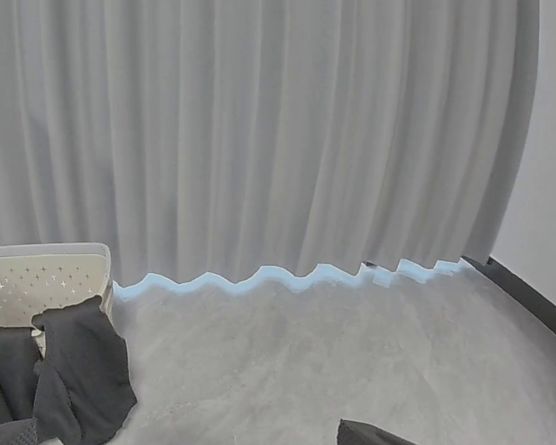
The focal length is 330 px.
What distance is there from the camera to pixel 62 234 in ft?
2.893

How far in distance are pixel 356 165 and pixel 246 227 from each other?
0.447m

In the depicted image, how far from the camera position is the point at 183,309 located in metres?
1.001

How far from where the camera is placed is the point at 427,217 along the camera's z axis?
1378 mm

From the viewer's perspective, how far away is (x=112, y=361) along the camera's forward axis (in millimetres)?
456

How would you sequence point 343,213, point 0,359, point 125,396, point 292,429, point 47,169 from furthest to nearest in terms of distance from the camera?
point 343,213
point 47,169
point 292,429
point 125,396
point 0,359

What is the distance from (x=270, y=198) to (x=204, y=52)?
49.7 cm

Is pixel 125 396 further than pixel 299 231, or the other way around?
pixel 299 231

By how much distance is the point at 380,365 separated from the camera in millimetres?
906

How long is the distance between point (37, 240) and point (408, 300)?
1.398 m

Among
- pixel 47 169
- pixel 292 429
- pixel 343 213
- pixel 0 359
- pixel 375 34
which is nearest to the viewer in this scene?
pixel 0 359

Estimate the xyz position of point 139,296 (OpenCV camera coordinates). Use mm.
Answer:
(-463, 252, 1022)

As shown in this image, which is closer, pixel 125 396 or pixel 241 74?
pixel 125 396

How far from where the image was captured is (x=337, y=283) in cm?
130.1

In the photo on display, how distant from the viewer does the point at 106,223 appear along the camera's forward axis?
37.22 inches

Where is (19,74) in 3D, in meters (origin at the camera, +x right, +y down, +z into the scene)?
(-0.730, -0.478, 0.736)

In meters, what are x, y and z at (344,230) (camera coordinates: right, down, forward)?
(0.252, 0.027, 1.266)

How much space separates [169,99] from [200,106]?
3.69 inches

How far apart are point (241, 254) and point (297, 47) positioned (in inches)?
26.67

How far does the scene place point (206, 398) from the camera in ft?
2.276

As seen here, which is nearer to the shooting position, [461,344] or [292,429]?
[292,429]

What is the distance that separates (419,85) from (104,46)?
1.025m

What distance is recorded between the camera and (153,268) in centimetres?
108.8
